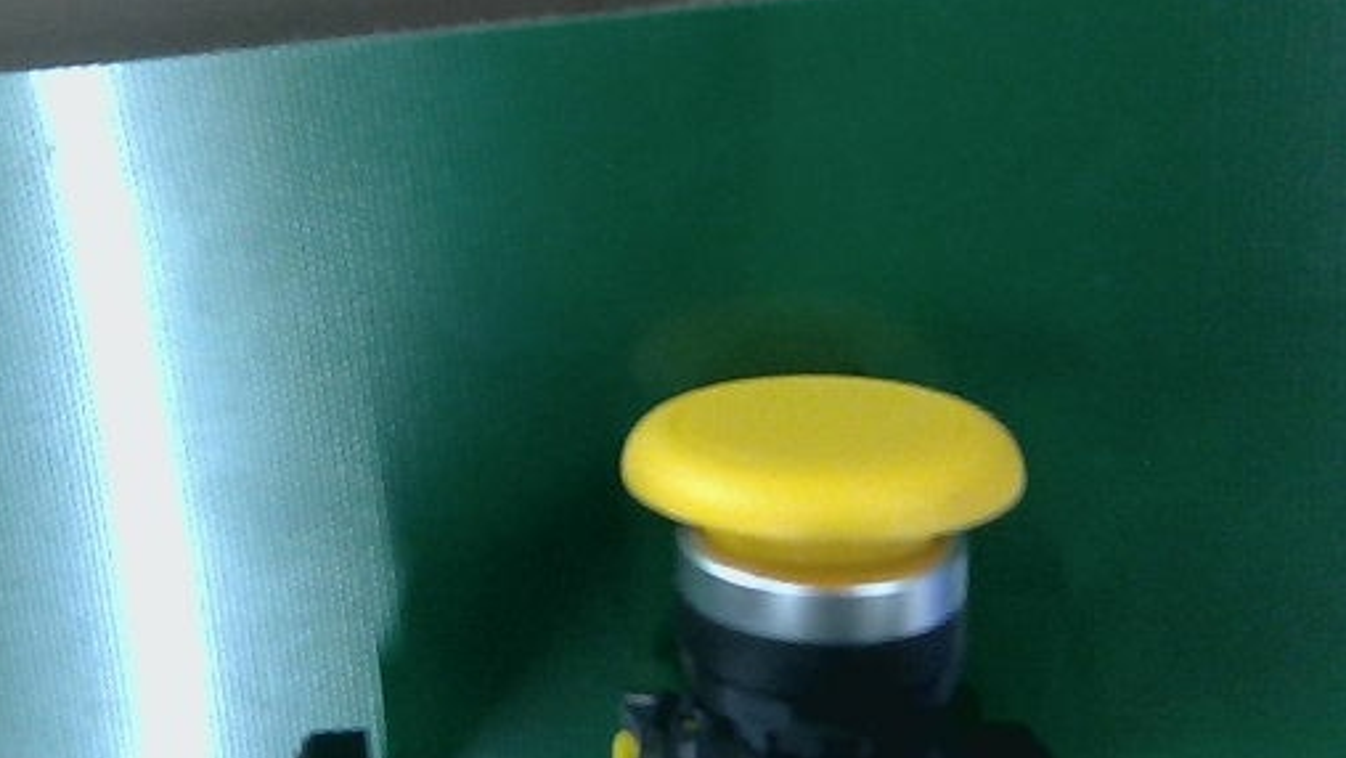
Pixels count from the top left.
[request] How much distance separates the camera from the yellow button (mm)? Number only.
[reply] 124
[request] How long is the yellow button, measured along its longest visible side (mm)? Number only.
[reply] 42
